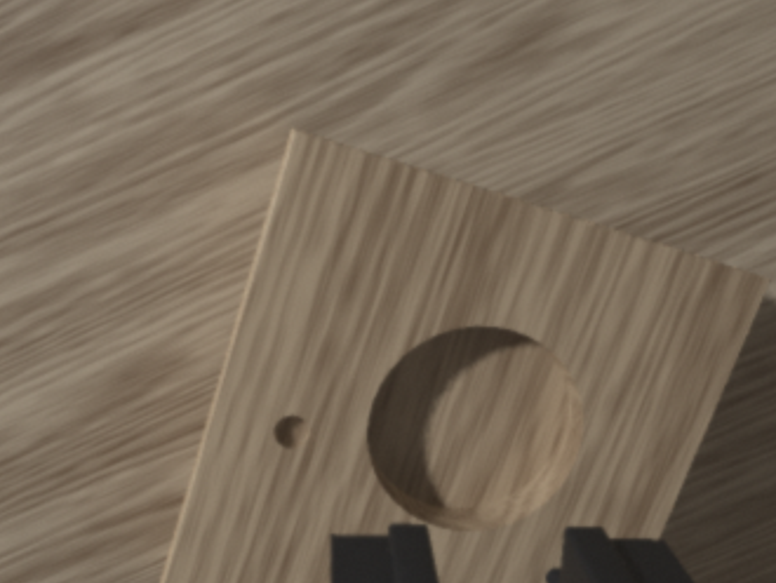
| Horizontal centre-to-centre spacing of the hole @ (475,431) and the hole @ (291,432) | 4.5 cm |
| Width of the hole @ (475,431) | 5.4 cm |
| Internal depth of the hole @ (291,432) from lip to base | 0.4 cm |
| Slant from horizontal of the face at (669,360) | 0° |
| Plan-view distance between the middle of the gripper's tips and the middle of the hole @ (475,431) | 1.9 cm |
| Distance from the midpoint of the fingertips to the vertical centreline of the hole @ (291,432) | 3.1 cm |
